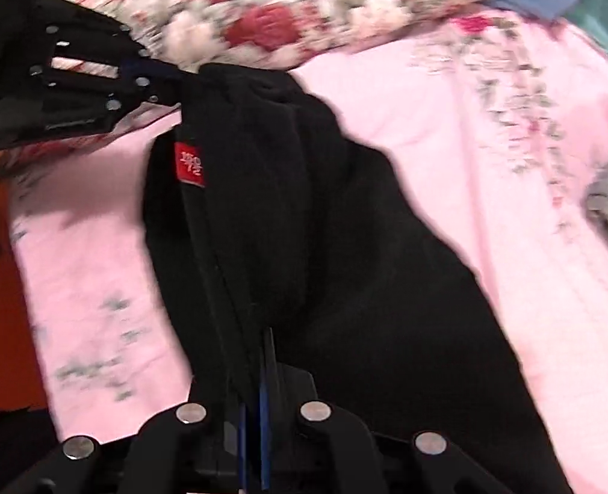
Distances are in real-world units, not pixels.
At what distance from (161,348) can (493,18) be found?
0.573 metres

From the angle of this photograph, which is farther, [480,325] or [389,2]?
[389,2]

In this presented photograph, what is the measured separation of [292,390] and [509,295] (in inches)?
9.13

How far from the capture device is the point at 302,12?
33.3 centimetres

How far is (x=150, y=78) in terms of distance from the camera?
0.192 m

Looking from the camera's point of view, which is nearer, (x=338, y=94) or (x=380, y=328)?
(x=380, y=328)

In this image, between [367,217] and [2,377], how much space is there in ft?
4.355

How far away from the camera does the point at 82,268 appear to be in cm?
26.4

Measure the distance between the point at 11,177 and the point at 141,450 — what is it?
40.3cm

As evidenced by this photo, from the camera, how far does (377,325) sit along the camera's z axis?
0.220 m

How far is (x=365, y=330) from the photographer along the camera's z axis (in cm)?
21.9

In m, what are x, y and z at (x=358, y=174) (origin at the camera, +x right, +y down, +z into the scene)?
(0.042, -0.055, 0.277)

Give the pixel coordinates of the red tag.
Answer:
[191,164]

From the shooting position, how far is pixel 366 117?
1.138 ft

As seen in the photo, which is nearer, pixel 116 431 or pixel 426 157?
pixel 116 431

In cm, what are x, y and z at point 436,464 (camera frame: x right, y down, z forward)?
(2.9, 4.4, 6.4)

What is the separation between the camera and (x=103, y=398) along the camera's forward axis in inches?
8.39

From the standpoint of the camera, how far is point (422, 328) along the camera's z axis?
220 mm
